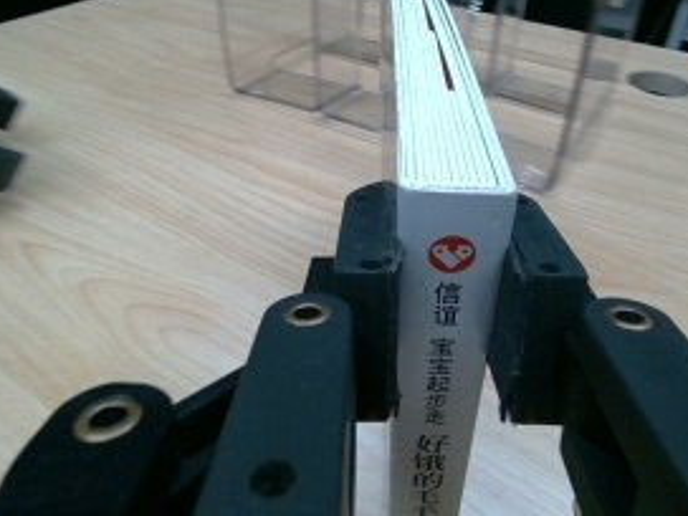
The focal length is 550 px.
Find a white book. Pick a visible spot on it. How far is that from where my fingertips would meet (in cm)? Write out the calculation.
Where the fingertips would meet: at (434, 244), depth ≈ 11.2 cm
White book: at (454, 170), depth ≈ 8.1 cm
Forward = object depth - fingertip depth = 8.1 - 11.2 = -3.1 cm
Right of the fingertips ≈ 0.0 cm
Down from the fingertips ≈ -1.3 cm
Distance = √(forward² + right² + down²) = √((-3.1)² + 0.0² + (-1.3)²) = 3.4 cm
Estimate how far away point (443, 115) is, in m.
0.10
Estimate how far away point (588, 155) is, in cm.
33.8
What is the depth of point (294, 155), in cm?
33.1
